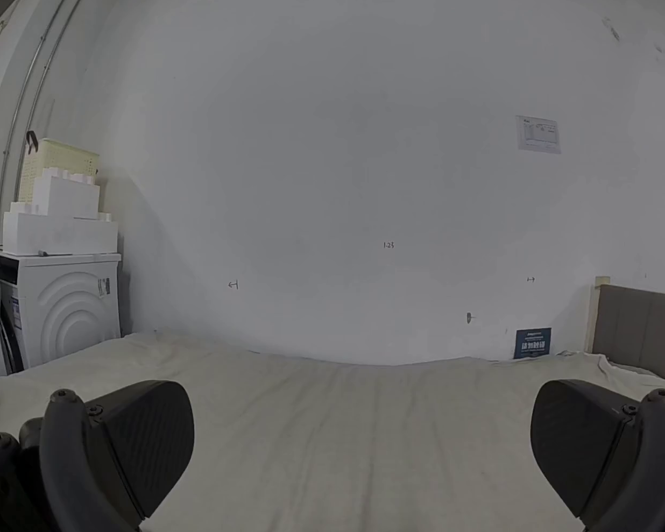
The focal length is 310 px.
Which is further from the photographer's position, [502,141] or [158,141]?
[158,141]

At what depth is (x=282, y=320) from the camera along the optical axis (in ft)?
4.121

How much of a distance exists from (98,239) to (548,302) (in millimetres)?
2020

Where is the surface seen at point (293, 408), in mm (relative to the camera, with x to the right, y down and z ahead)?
(-111, 388, 776)

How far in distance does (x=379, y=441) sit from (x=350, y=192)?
0.897 metres

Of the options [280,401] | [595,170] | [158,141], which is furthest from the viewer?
[158,141]

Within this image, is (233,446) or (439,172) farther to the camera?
(439,172)

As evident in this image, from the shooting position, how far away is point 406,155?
1145 millimetres

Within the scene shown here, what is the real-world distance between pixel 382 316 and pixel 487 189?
2.199ft

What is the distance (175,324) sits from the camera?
1343mm

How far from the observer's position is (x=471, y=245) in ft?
3.703

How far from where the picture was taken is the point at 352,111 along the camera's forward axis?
116.6 centimetres

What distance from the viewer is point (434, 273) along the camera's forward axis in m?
1.157

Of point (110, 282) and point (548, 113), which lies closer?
point (548, 113)

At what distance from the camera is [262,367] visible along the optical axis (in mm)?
1056

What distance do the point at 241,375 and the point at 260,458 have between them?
43.8cm

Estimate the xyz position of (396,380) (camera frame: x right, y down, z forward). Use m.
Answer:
(0.210, 0.391, 0.978)

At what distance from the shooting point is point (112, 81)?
53.76 inches

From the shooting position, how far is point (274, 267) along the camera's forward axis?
4.105 feet

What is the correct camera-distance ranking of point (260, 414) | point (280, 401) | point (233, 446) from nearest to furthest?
point (233, 446) → point (260, 414) → point (280, 401)

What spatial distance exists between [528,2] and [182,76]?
75.75 inches

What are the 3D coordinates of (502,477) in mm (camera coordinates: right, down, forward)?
(317, 431, 449)

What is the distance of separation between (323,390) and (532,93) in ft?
4.903
